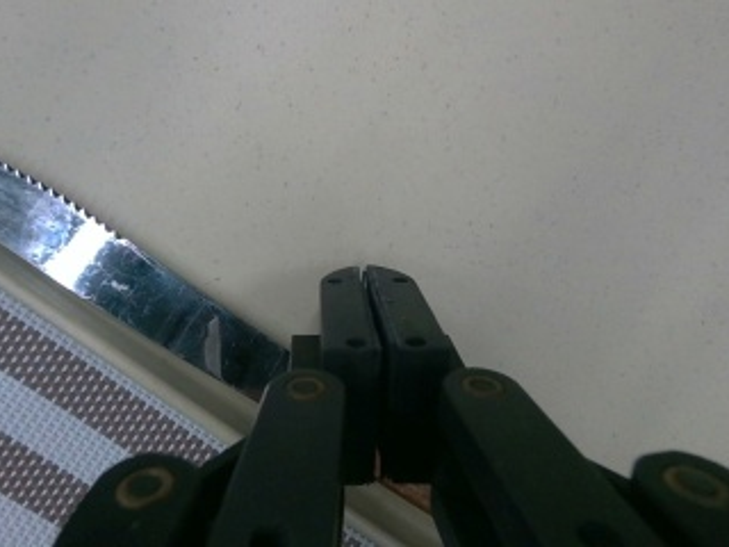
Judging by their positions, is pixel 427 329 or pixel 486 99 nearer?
pixel 427 329

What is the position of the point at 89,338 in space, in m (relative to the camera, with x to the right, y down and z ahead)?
(-0.062, 0.015, 0.106)

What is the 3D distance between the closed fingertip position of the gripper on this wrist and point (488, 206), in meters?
0.041

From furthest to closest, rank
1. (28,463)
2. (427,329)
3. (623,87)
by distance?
(623,87) > (28,463) > (427,329)

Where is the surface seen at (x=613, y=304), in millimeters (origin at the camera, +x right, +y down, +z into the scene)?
(65, 8, 135)

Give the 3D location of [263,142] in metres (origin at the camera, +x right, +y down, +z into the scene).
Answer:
(-0.024, -0.031, 0.115)

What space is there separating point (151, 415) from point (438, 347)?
6.8 centimetres

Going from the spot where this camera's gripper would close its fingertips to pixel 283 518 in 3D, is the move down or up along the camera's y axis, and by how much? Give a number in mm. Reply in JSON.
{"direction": "down", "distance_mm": 17}

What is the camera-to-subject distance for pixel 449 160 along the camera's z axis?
124 millimetres

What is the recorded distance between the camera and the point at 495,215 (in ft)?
0.417

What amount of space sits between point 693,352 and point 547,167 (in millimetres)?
65

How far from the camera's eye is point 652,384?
0.453ft

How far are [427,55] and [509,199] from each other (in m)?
0.041

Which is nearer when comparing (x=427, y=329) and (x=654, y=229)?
(x=427, y=329)

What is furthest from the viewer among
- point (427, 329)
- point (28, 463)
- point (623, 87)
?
point (623, 87)

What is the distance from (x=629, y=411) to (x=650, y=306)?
0.030m

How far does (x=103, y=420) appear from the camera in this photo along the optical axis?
4.29 inches

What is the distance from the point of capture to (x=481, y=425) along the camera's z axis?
6.5 cm

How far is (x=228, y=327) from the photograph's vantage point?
0.110m

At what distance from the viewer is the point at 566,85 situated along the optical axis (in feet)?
0.420

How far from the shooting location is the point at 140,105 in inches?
4.27

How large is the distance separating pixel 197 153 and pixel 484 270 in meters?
0.076

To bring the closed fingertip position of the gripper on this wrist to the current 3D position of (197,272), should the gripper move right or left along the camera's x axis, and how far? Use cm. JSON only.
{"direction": "left", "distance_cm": 4.0}

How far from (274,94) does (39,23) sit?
53 mm

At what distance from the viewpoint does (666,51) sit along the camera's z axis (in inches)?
5.22

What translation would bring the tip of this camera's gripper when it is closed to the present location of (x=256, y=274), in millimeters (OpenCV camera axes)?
(-25, -7, 0)
